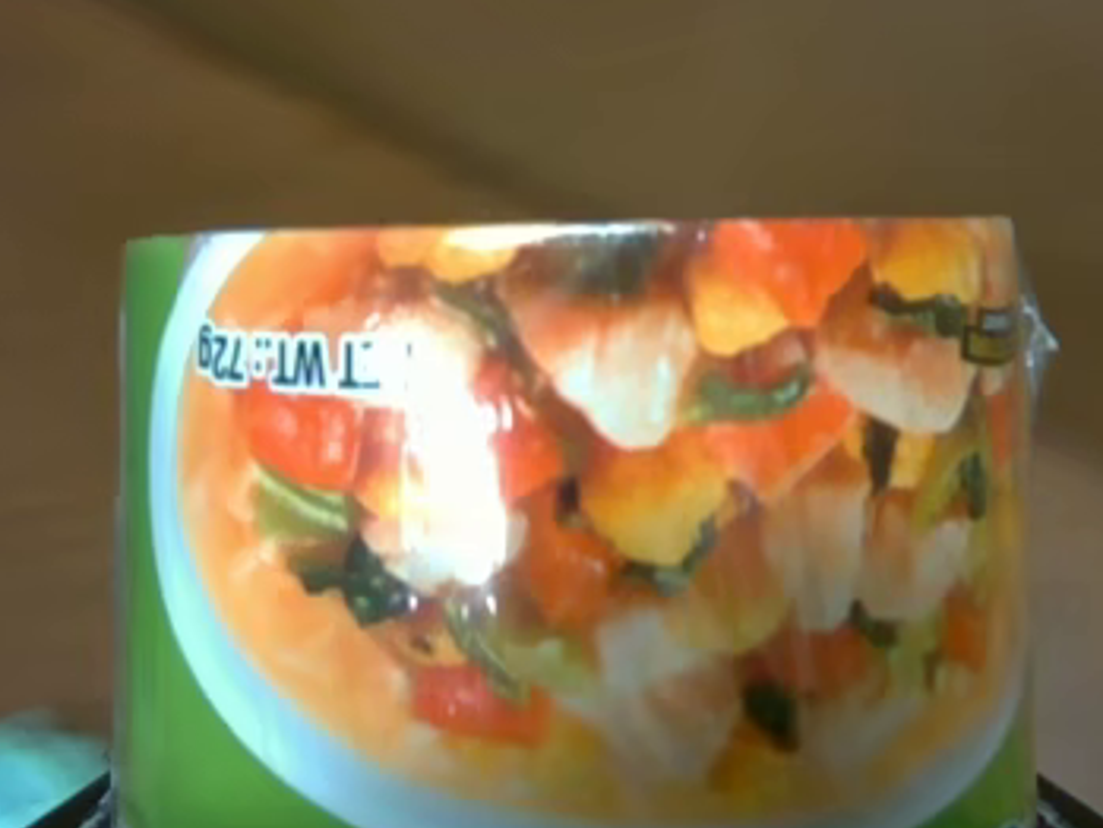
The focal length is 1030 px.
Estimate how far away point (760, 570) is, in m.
0.06
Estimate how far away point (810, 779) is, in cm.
6.2
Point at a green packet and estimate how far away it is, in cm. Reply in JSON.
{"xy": [576, 763], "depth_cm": 5.9}
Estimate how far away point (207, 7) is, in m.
0.60
